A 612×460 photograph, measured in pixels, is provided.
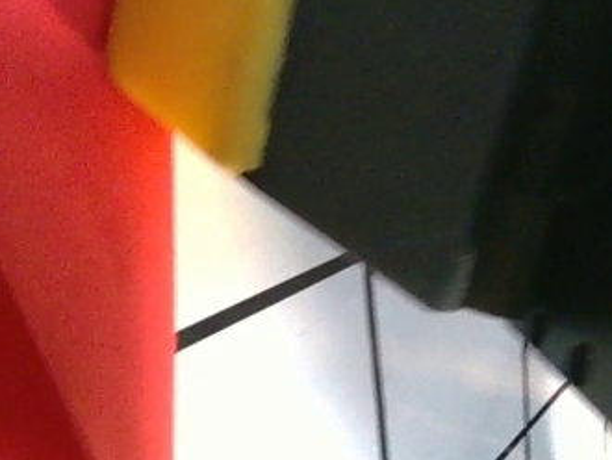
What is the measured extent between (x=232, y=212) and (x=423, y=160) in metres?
0.059

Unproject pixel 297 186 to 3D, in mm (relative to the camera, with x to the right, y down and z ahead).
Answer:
(-1, -6, 103)

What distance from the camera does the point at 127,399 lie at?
0.130 m

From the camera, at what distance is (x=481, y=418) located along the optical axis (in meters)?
0.255

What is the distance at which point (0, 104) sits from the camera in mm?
109

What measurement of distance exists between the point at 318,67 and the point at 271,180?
0.017 m

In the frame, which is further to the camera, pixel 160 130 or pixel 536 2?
pixel 160 130

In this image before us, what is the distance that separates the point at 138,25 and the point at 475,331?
0.548 feet

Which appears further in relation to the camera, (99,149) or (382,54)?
(99,149)

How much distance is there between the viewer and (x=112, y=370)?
12.7 cm

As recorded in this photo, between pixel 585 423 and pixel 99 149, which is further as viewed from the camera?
pixel 585 423

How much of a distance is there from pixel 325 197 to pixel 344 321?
0.087m

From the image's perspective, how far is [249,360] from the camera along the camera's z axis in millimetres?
157

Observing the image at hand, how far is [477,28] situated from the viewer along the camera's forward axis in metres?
0.098

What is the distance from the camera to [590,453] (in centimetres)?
36.1

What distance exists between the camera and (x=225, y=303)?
15.0cm

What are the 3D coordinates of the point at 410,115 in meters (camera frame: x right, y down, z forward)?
(0.014, -0.015, 0.100)

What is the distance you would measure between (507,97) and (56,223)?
0.234 feet

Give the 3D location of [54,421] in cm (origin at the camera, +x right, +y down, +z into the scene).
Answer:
(-4.2, 3.2, 11.8)

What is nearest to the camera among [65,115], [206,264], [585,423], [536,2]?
[536,2]

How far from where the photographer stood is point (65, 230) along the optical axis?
0.391 ft

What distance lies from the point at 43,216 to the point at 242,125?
37 millimetres

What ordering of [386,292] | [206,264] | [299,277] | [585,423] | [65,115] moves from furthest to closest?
[585,423] > [386,292] > [299,277] > [206,264] > [65,115]
